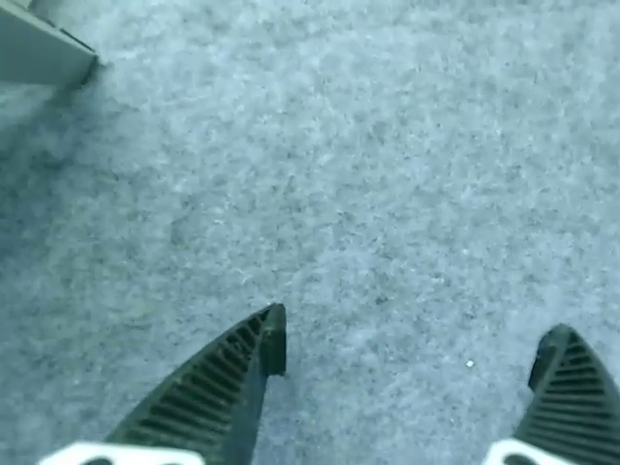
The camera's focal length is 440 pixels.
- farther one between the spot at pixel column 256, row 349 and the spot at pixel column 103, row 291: the spot at pixel column 103, row 291
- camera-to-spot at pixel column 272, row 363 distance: 11 centimeters
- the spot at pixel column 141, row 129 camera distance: 14 centimeters
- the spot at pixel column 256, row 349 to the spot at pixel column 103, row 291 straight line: 6 centimeters
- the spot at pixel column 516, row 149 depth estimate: 14 centimeters
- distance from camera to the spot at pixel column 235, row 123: 14 centimeters
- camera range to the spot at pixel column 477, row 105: 15 centimeters
